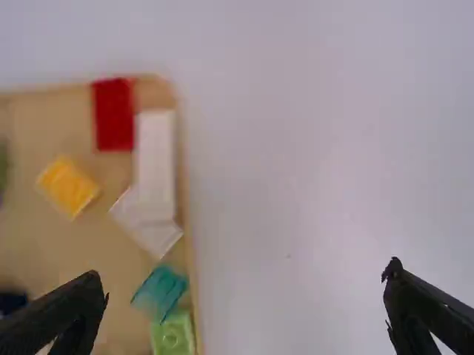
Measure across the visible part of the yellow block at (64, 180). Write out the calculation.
Physical size ≈ 4.9 cm
Opposite edges: (49, 165), (87, 205)
Apparent size = √((87 − 49)² + (205 − 165)²) = 55 px
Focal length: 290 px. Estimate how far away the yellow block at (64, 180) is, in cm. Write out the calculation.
Distance from the camera = focal length × physical size ÷ apparent size = 290 × 4.9 ÷ 55 = 25.8 cm
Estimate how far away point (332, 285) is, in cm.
26.3
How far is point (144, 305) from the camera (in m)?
0.257
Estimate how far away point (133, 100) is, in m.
0.263
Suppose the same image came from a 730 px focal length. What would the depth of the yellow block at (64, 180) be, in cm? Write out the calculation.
Distance from the camera = focal length × physical size ÷ apparent size = 730 × 4.9 ÷ 55 = 65.0 cm
